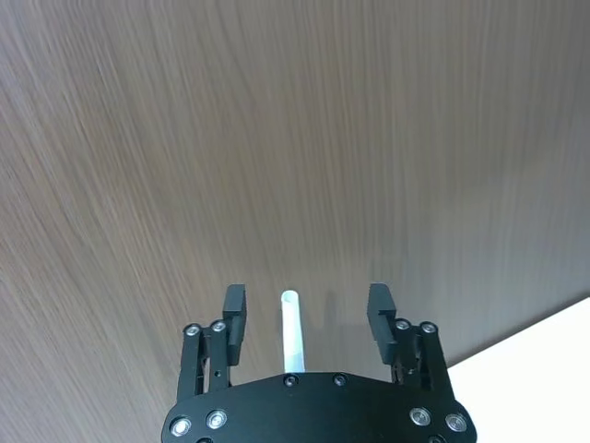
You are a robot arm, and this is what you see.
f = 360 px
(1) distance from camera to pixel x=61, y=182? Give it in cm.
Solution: About 19.0 centimetres
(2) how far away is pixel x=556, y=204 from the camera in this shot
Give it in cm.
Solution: About 35.6 centimetres
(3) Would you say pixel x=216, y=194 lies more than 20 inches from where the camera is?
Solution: No
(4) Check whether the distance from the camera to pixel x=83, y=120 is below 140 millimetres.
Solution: No
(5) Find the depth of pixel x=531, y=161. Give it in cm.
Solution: About 32.0 centimetres
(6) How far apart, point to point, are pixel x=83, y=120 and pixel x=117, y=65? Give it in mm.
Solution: About 33 millimetres
